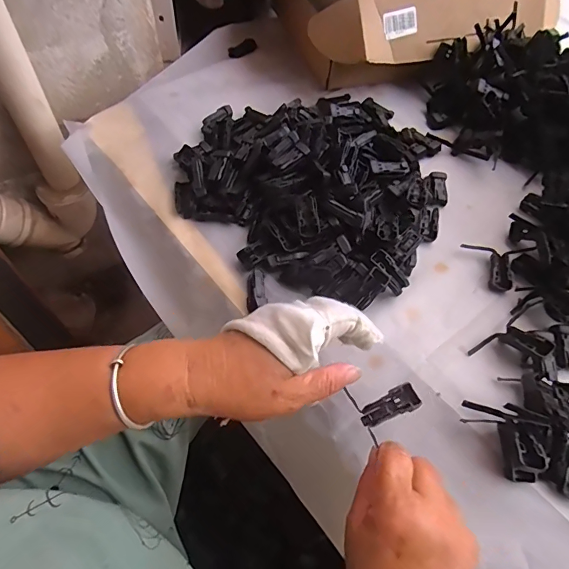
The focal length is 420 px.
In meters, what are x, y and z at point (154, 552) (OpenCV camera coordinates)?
(-0.094, 0.194, 0.301)

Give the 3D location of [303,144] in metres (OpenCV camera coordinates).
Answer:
(0.021, -0.159, 0.472)

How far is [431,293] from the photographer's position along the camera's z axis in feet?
1.405

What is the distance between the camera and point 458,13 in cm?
55.6

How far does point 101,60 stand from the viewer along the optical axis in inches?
23.39

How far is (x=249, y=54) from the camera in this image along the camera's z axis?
637 millimetres

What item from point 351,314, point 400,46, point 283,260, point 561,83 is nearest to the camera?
point 351,314

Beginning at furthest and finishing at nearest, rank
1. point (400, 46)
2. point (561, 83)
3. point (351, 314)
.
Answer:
1. point (400, 46)
2. point (561, 83)
3. point (351, 314)

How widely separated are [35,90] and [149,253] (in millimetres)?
271

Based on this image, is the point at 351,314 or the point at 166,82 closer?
the point at 351,314

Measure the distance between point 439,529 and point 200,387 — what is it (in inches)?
6.57

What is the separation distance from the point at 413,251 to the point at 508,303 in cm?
11.0

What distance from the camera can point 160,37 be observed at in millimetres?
647

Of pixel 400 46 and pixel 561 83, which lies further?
pixel 400 46

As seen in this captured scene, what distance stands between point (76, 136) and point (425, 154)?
44.1 cm

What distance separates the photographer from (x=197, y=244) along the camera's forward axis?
453 mm

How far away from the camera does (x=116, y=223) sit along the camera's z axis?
0.471 m

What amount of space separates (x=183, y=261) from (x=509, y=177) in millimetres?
419

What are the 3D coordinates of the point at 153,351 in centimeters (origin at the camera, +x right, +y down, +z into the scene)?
(-9.0, 4.5, 28.3)

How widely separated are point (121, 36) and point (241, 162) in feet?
0.951

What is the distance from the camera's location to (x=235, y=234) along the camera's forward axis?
46.1 cm

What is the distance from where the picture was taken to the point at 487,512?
0.324 metres

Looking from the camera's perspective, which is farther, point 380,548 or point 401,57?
point 401,57
